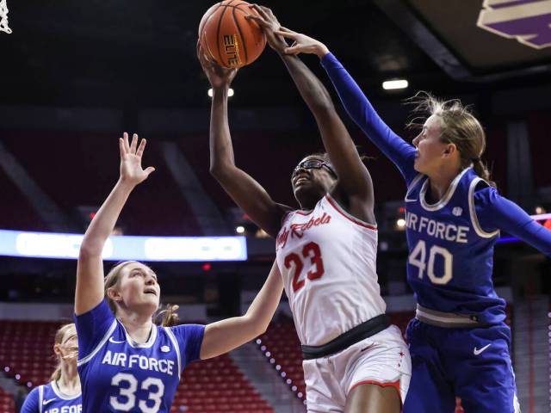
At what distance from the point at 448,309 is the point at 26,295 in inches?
732

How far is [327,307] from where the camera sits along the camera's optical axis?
348 centimetres

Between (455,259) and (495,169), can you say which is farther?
(495,169)

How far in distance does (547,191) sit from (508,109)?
2877mm

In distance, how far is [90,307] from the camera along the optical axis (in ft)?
11.6

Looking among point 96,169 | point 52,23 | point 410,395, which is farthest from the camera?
point 96,169

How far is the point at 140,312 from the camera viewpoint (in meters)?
3.80

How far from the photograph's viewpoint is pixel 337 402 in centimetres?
344

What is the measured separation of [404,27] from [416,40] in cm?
76

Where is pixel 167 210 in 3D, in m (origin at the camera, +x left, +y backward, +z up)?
(2.96, -20.70, -0.11)

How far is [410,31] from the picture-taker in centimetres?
1370

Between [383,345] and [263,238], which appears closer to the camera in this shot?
[383,345]

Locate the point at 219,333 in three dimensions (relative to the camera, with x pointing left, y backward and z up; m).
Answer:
(0.29, -3.95, -0.66)

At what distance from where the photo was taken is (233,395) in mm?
17572

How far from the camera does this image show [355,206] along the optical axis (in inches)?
144

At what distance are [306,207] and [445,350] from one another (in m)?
1.04

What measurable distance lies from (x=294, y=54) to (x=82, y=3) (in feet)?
45.5

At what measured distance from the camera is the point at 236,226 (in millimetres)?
20479

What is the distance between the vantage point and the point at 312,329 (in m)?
3.54

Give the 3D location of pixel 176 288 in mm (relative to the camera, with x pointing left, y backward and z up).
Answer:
(2768, -21229, -2309)

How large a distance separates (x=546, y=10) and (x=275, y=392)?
10.4 metres

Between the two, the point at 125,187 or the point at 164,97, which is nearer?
the point at 125,187

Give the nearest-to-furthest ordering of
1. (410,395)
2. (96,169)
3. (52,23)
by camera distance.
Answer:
1. (410,395)
2. (52,23)
3. (96,169)
